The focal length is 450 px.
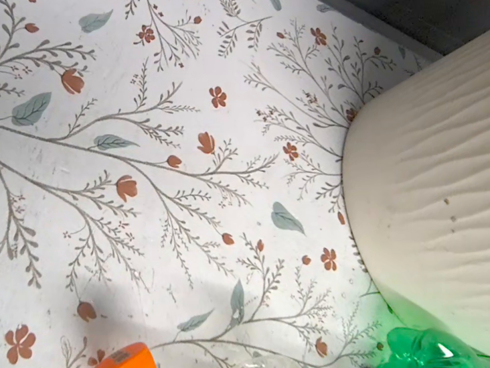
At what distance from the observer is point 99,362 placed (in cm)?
22.5

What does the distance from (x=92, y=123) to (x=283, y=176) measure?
15.8 centimetres

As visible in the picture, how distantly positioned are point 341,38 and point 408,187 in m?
0.17

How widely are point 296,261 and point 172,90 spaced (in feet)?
0.48

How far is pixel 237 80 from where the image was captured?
0.36 metres

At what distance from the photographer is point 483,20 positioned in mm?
562

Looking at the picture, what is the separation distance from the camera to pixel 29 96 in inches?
9.92

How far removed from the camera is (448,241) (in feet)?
1.12

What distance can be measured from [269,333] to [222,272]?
0.161ft

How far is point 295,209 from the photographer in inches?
14.53

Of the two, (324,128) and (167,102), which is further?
(324,128)

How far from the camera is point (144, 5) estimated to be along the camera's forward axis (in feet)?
1.07

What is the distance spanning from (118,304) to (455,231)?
0.715 feet

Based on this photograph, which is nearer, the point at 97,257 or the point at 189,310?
the point at 97,257

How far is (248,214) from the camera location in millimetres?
338

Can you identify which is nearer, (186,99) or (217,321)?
(217,321)

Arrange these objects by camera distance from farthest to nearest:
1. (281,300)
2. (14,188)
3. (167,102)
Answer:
(281,300) → (167,102) → (14,188)

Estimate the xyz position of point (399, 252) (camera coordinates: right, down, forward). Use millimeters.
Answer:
(104, 43, 370)

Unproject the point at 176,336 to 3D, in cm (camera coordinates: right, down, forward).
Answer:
(-4.4, 8.5, 28.0)

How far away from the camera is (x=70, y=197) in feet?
0.84

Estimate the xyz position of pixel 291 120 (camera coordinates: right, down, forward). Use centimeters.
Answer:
(3.4, -5.0, 39.1)

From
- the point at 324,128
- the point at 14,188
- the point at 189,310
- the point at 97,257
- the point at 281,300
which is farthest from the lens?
the point at 324,128

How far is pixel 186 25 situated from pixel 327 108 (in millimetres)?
147
